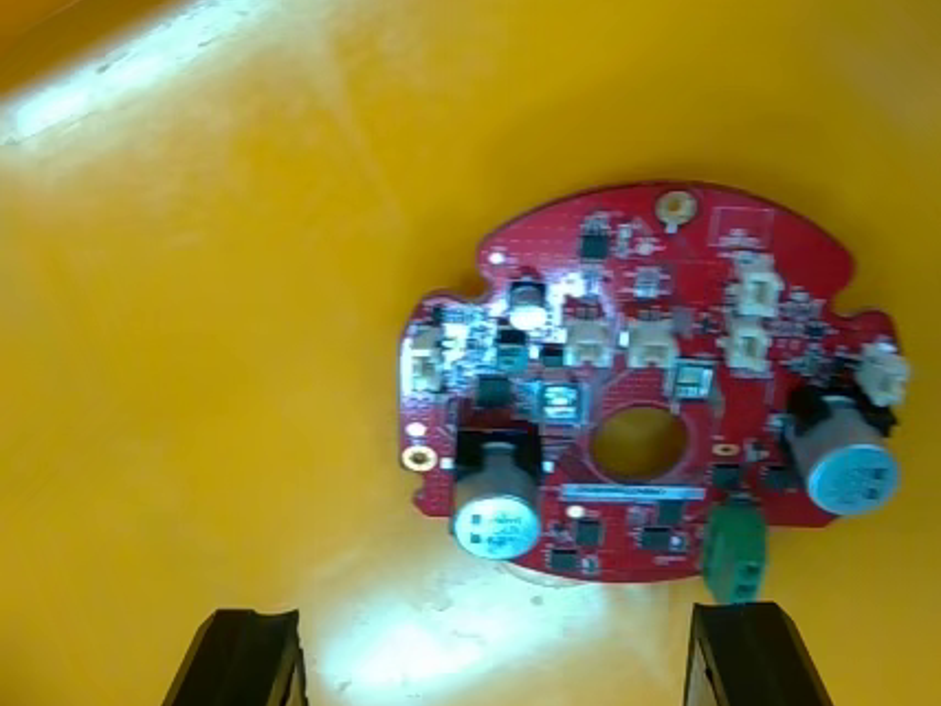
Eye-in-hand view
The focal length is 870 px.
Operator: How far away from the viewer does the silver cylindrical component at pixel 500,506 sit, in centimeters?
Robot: That's 14.9 cm.
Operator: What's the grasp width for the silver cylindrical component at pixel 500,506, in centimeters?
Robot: That'd be about 1.4 cm.
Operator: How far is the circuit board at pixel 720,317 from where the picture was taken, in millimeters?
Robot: Approximately 155 mm.
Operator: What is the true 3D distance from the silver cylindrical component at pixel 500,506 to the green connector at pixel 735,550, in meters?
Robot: It comes to 0.047 m.
